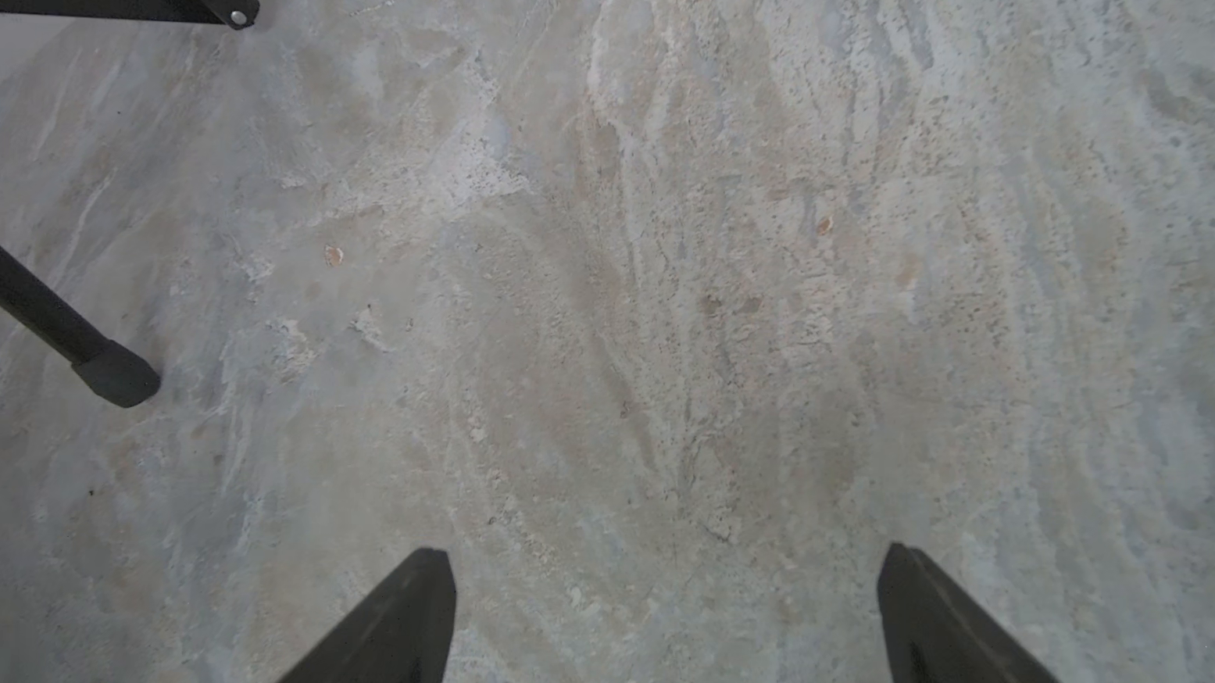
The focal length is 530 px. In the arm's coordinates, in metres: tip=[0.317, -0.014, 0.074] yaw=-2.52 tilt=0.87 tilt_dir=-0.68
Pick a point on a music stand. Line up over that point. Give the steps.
Music stand: at (109, 373)
Going straight down, the gripper lands at: (729, 539)
Offset right in the picture ≈ -0.249 m
Offset up in the picture ≈ 0.051 m
Picture right, in the arm's axes = (cos(yaw), sin(yaw)) = (cos(-2.52), sin(-2.52)) = (-0.813, -0.582)
Picture up, in the arm's axes = (-sin(yaw), cos(yaw)) = (0.582, -0.813)
Move = offset right × picture right + offset up × picture up = -0.249 × (-0.813, -0.582) + 0.051 × (0.582, -0.813) = (0.232, 0.103) m
New position = tip + move = (0.317, -0.014) + (0.232, 0.103) = (0.549, 0.089) m
Length of the move = √(0.232² + 0.103²) = 0.254 m
Lined up before the move (within 0.02 m)? 0.254 ≥ 0.02, so no
